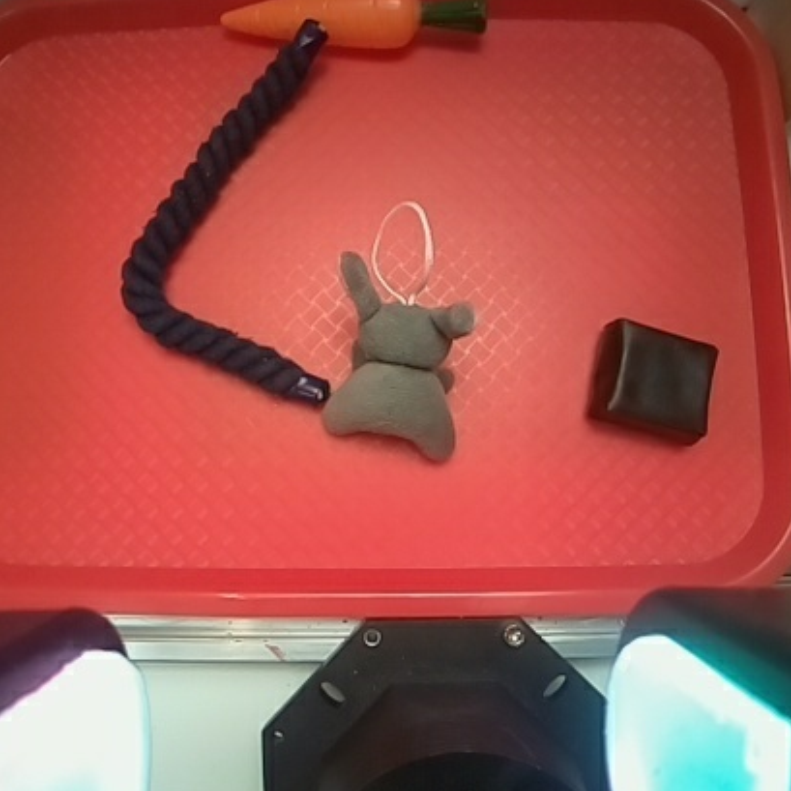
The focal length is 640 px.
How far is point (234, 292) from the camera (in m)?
0.303
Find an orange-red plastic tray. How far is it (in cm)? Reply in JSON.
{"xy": [770, 238], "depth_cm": 29.3}
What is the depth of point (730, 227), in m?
0.303
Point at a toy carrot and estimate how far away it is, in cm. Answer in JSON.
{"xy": [327, 14], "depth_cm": 29.8}
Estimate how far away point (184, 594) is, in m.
0.279
